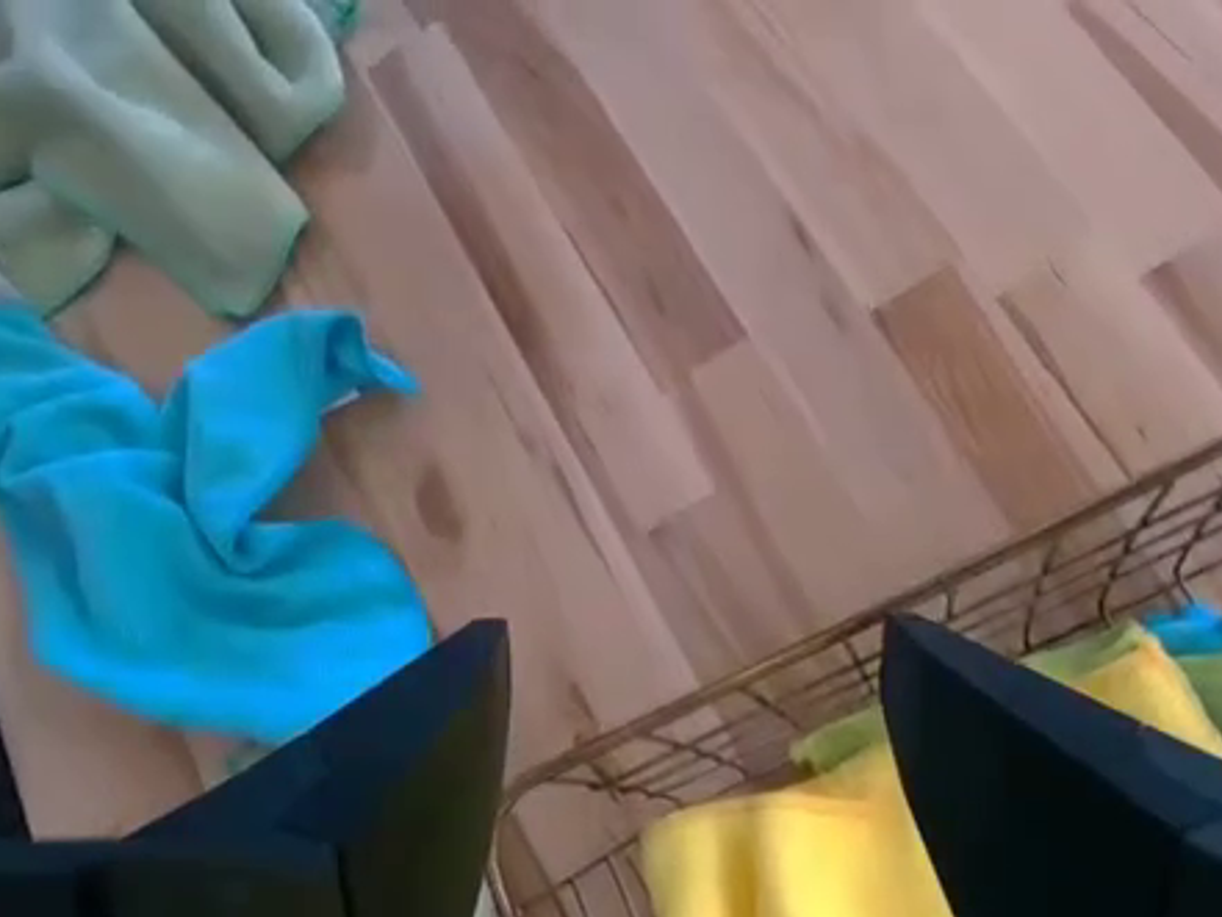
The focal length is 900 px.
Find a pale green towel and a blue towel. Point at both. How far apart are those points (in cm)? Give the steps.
Pale green towel: at (95, 120), depth ≈ 43.1 cm
Blue towel: at (231, 621), depth ≈ 37.9 cm
Gap in the image plane ≈ 25.2 cm
Depth gap = 43.1 − 37.9 = 5.2 cm
Distance = √(gap in the image plane² + depth gap²) = √(25.2² + 5.2²) = 25.7 cm
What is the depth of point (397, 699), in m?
0.08
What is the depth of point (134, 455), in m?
0.40
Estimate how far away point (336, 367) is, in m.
0.40
